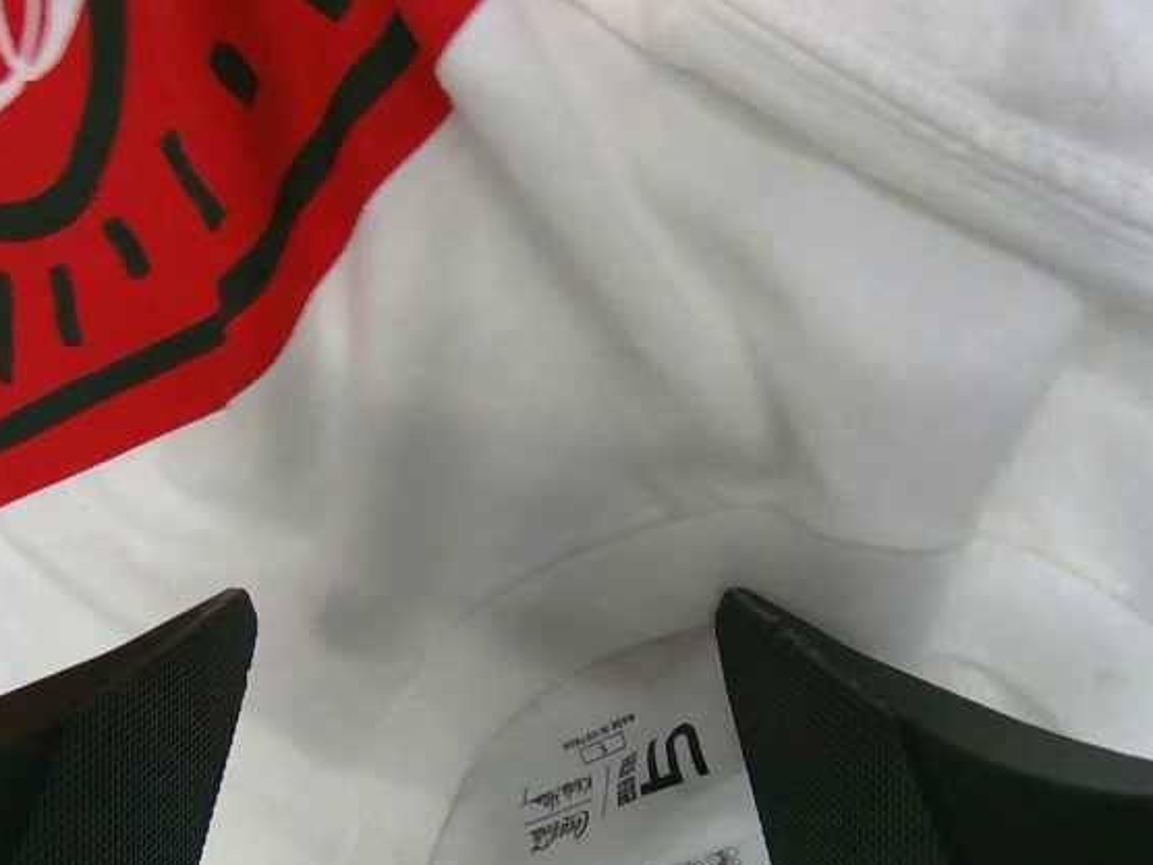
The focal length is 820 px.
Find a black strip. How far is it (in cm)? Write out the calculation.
Pixel: (212, 214)
Endpoints: (165, 138), (219, 224)
Apparent size = √((219 − 165)² + (224 − 138)²) = 102 px
Real size ≈ 1.8 cm
Distance from the camera = focal length × real size / apparent size = 820 × 1.8 / 102 = 14.5 cm
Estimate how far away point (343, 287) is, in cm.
15.1
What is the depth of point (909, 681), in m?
0.10
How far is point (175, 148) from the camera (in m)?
0.15
